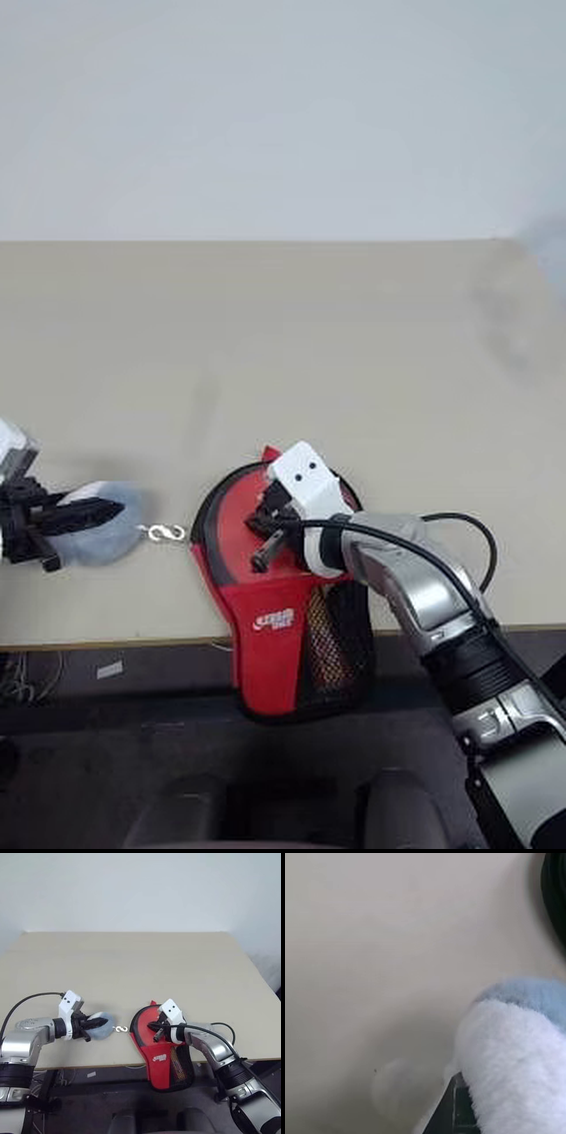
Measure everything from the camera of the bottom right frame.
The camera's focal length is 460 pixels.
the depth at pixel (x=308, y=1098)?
13.4 cm

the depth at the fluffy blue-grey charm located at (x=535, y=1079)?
6.6 cm

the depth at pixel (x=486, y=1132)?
6.5 cm

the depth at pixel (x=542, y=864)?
22.0 cm

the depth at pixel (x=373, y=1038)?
15.0 cm

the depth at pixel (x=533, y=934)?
19.1 cm

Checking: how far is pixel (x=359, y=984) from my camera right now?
16.2 cm

